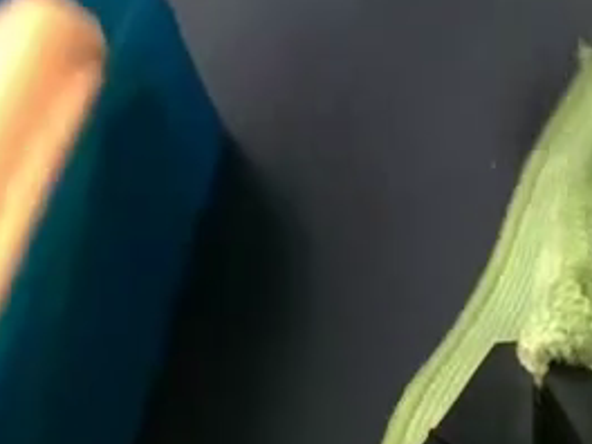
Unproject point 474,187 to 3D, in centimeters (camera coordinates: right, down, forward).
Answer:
(6.1, -1.2, 24.5)

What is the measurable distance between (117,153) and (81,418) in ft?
0.271

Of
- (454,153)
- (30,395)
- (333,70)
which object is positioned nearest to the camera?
(30,395)

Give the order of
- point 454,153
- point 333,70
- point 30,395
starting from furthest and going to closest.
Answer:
point 333,70
point 454,153
point 30,395

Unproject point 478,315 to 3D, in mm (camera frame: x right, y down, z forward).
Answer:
(51, 26, 197)

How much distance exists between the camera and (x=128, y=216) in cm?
25.7

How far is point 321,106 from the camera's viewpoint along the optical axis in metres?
0.306

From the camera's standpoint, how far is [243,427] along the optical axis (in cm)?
22.9

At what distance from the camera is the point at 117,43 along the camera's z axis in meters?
0.258

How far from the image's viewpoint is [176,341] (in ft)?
0.862

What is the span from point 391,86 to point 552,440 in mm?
230

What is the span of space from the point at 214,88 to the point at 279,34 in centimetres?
3.9

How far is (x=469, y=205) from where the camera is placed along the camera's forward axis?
0.790 ft

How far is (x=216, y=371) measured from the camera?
24.7 centimetres

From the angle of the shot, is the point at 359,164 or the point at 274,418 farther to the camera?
the point at 359,164

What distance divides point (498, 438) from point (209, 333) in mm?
194

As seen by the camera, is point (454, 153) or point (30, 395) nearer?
point (30, 395)

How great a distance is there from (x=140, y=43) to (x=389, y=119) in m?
0.091

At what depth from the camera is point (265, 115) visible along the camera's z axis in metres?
0.318

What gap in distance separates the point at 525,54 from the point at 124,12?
14.5 centimetres

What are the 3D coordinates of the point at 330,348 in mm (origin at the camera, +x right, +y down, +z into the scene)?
(12, 40, 231)

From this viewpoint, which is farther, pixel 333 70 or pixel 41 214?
pixel 333 70

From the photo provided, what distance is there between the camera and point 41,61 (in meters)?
0.241
